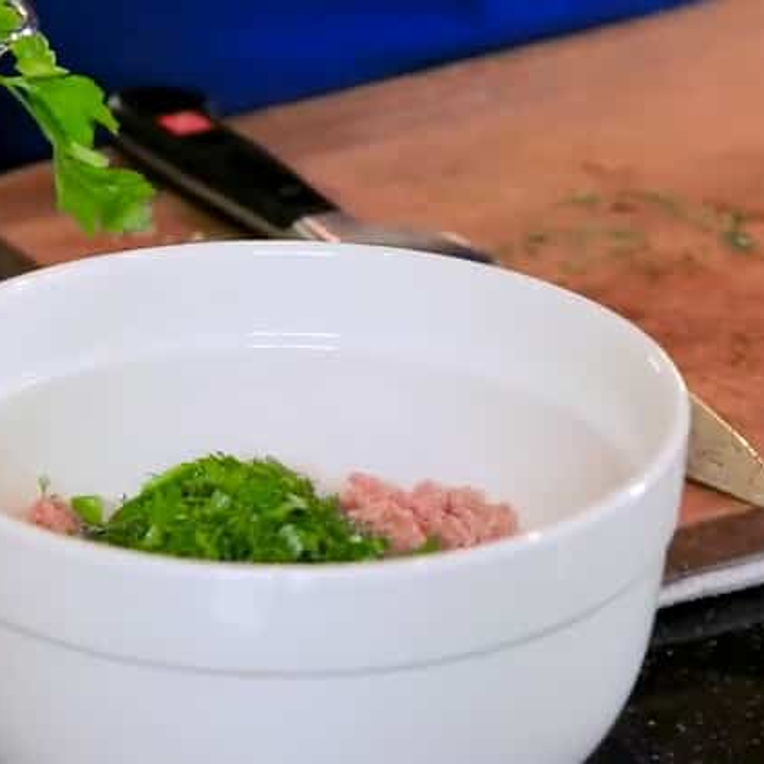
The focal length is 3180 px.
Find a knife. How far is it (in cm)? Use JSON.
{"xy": [305, 212], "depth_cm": 105.2}
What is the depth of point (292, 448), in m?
0.885
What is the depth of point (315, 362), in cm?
87.9
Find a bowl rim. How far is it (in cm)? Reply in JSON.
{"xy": [274, 573], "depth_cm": 72.1}
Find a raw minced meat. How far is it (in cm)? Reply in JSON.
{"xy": [372, 513], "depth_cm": 82.0}
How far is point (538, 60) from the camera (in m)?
1.280
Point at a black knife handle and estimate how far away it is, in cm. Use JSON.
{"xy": [210, 160], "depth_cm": 109.9}
